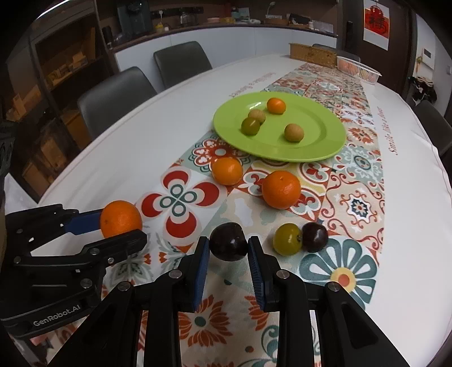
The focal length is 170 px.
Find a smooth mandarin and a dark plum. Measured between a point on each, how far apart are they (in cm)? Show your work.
Smooth mandarin: pixel (227, 171), depth ~ 18.6 cm
Dark plum: pixel (229, 242), depth ~ 11.3 cm
Gap across the image ~ 5.6 cm
Depth gap = 18.6 - 11.3 = 7.3 cm
Total distance = sqrt(gap across the image**2 + depth gap**2) = sqrt(5.6**2 + 7.3**2) = 9.2 cm
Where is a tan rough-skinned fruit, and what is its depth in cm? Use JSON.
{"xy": [257, 115], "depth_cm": 24.9}
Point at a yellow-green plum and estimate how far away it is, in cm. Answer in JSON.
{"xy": [288, 239], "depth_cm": 13.6}
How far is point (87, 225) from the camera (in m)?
0.113
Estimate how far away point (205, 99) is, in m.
0.366
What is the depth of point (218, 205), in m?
0.189
